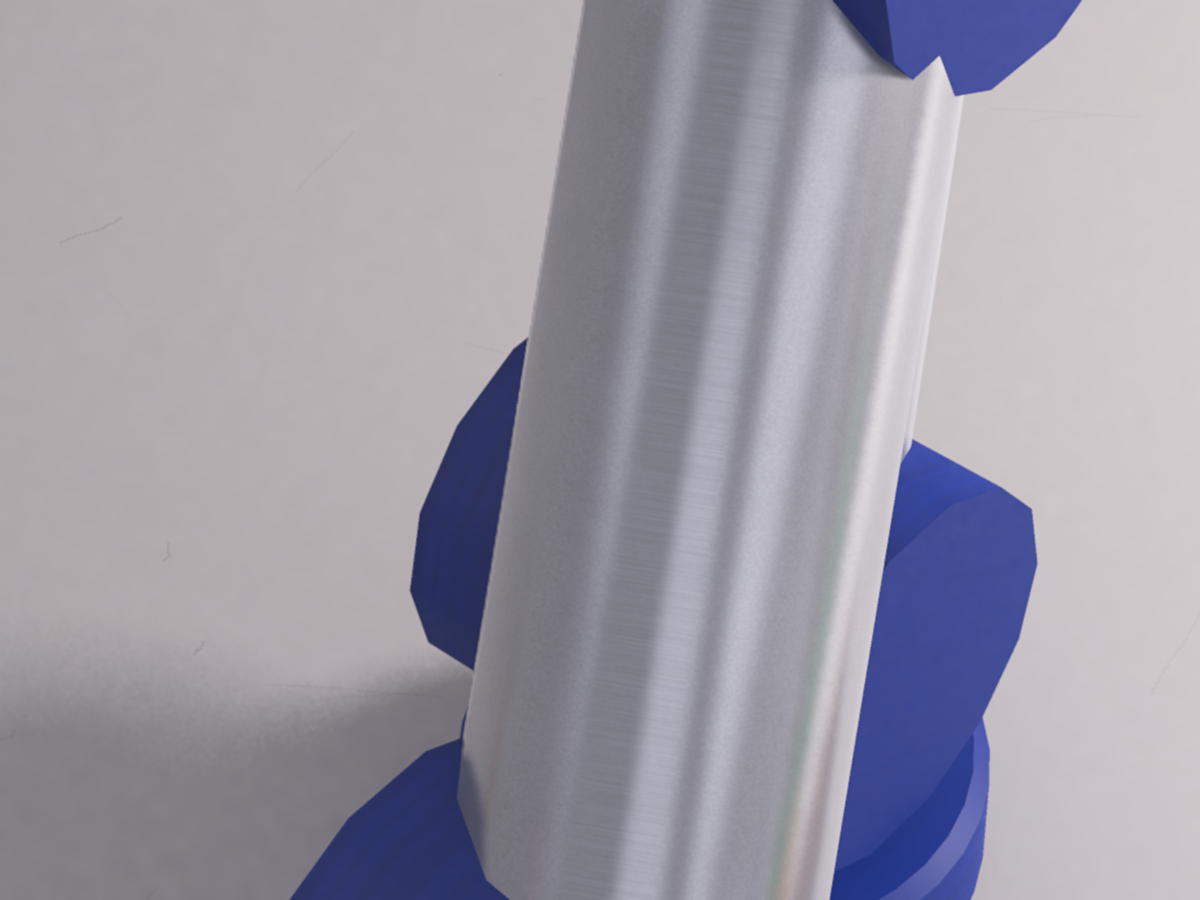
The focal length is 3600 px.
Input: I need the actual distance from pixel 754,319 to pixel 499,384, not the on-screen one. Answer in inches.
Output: Best guess: 6.2 inches.
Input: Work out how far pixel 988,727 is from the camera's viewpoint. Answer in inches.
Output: Around 35.8 inches.
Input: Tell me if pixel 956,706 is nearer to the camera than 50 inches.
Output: Yes
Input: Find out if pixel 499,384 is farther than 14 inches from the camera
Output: Yes
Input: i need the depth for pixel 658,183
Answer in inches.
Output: Somewhere near 26.0 inches.
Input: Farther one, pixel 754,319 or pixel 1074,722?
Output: Farther: pixel 1074,722
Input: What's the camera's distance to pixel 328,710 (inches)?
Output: Estimated at 36.1 inches.
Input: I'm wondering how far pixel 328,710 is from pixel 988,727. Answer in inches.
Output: Around 6.6 inches.
